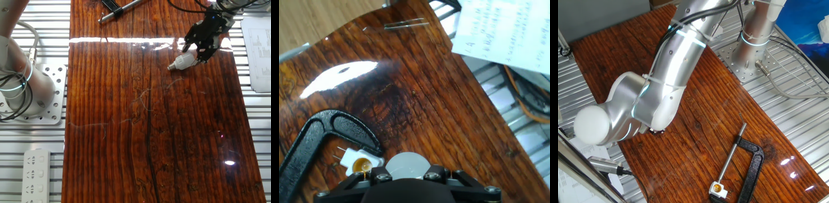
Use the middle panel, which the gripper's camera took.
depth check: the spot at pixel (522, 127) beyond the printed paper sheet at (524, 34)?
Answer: Yep.
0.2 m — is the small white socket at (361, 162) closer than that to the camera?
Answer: Nope.
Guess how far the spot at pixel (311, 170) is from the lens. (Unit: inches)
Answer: ~16.4 in.
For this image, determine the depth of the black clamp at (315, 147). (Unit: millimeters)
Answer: ~410 mm.
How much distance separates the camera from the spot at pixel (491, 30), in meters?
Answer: ~0.375 m.
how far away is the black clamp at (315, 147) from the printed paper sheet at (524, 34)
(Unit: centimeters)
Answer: ~36.5 cm.
